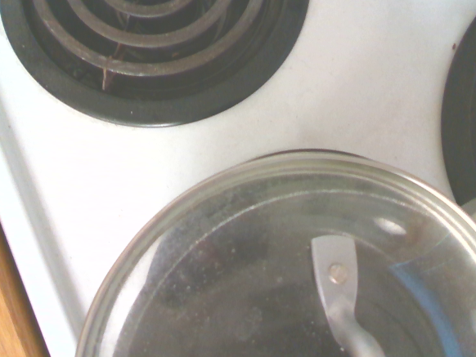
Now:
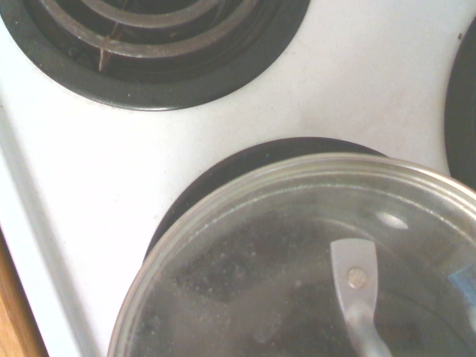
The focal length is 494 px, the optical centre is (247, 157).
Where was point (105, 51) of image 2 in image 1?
[108, 71]
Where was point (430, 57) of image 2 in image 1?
[425, 68]
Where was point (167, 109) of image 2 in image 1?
[168, 125]
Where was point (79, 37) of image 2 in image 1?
[83, 59]
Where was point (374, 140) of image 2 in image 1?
[372, 150]
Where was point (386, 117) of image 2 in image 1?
[383, 127]
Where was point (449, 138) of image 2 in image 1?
[446, 147]
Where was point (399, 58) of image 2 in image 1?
[394, 70]
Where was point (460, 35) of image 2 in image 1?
[454, 45]
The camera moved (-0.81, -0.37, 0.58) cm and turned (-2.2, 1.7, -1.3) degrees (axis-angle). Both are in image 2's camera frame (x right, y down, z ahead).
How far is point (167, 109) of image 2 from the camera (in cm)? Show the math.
In image 1: (168, 125)
Lens distortion: small
Corrected for the turn = (168, 125) rotated by (2.2, -1.7, 1.3) degrees = (154, 104)
Parallax in x = 154 - 167 = -13 px
Pixels from centre = 154 - 247 = -93 px
Depth = (focal length · move right - pixels from centre · move ahead) / parallax = (494 · (-0.81) - (-93) · 0.58) / (-13) = (-400.14 - (-53.94)) / (-13) = -346.2 / (-13) = 26.6 cm
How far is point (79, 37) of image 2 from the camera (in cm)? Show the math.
In image 1: (83, 59)
Lens distortion: small
Corrected for the turn = (83, 59) rotated by (2.2, -1.7, 1.3) degrees = (68, 34)
Parallax in x = 68 - 79 = -11 px
Pixels from centre = 68 - 247 = -179 px
Depth = (focal length · move right - pixels from centre · move ahead) / parallax = (494 · (-0.81) - (-179) · 0.58) / (-11) = (-400.14 - (-103.82)) / (-11) = -296.32 / (-11) = 26.9 cm
